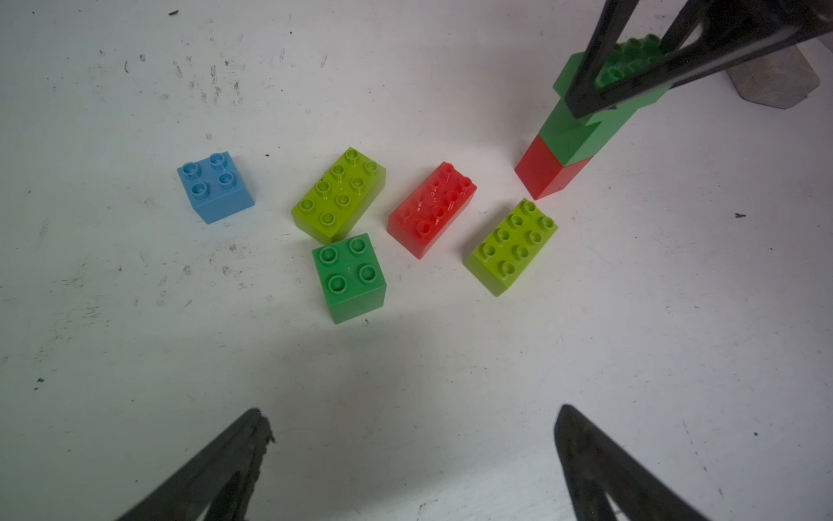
### If this photo were flipped horizontally, would the blue brick @ 214,188 appear on the left or right side of the gripper?
Right

### If the photo is rotated 180 degrees, on which side of the blue brick @ 214,188 does the red base brick @ 541,169 appear, right or left?
Left

### To approach the lime brick @ 337,195 from its side facing away from the gripper, should you come in from the right or left, in the camera's view?
Left

### If the image is cropped to the columns between its left edge and the red base brick @ 541,169's center, is the lime brick @ 337,195's center inside the crop?
Yes

